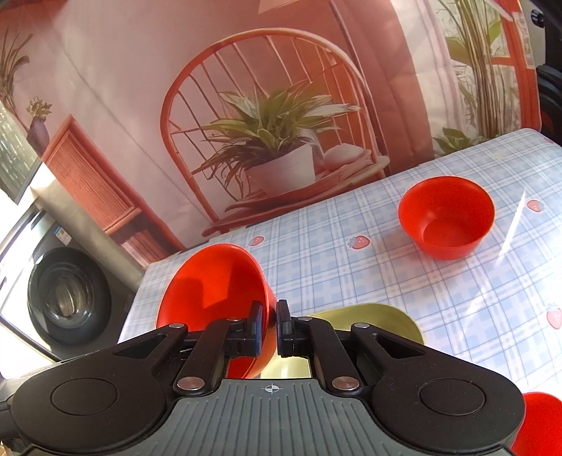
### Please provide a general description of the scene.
A black gripper extends over a table covered with a pale checked cloth, on which several red bowls and a yellowish-green dish are arranged. Behind the table is a backdrop depicting a potted plant on a red spindle-backed chair against a pink wall. A household appliance with a round, dark door is visible at the left.

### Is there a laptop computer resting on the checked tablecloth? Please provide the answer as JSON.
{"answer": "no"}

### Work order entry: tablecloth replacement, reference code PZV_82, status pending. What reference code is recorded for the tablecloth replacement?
The recorded reference code is PZV_82.

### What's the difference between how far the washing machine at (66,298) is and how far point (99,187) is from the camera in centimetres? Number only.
50.1

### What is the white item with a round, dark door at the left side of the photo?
It is a front-loading washing machine.

